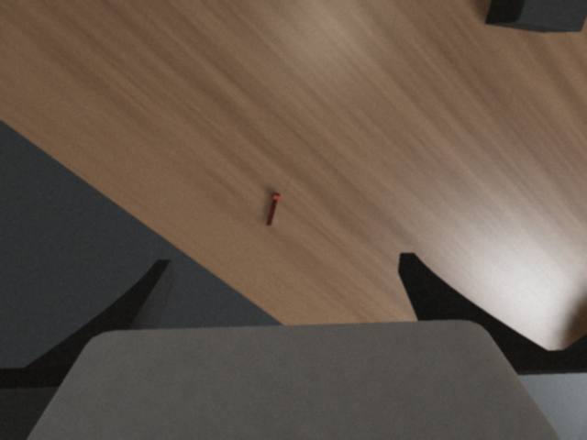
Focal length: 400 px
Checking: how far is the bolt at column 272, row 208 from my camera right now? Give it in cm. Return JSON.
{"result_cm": 22.8}
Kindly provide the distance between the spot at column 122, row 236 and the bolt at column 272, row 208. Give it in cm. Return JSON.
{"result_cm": 9.0}
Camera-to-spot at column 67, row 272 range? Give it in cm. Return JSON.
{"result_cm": 24.5}
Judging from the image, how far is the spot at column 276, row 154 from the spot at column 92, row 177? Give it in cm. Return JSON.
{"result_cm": 10.2}
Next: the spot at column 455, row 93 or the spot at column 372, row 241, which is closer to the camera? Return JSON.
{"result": "spot at column 455, row 93"}
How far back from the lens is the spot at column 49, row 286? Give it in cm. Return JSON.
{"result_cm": 24.9}
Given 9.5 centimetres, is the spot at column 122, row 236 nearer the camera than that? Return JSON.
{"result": false}
